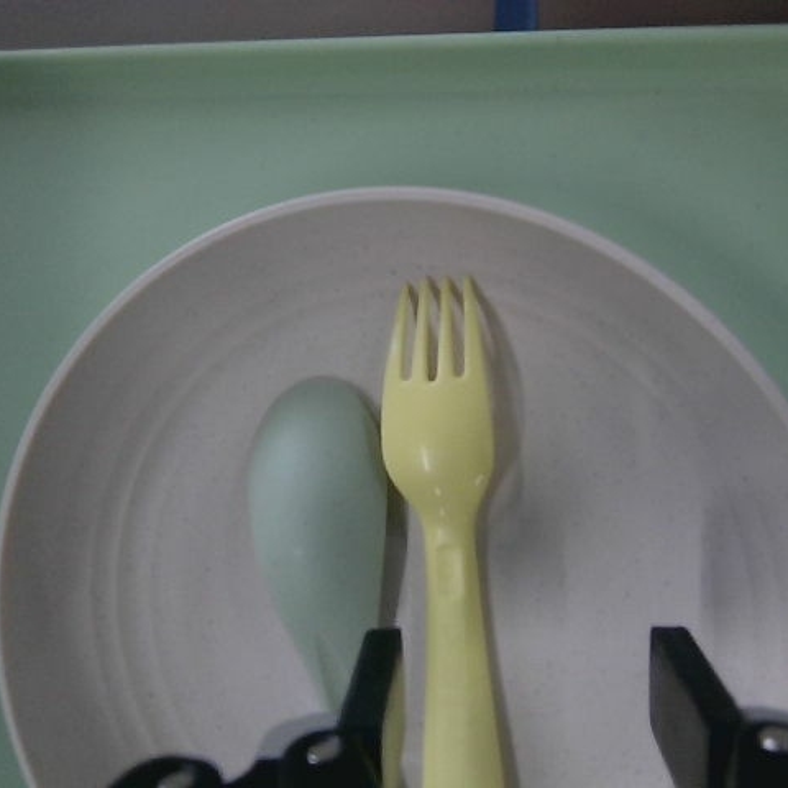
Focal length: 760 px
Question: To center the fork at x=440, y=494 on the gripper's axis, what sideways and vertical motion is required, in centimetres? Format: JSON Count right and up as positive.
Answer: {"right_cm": -1.8, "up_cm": 3.4}

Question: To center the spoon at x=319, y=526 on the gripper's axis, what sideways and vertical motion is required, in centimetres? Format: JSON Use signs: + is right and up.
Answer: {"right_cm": -4.7, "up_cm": 2.5}

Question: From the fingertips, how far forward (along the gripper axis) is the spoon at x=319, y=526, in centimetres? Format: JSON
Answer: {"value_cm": 2.2}

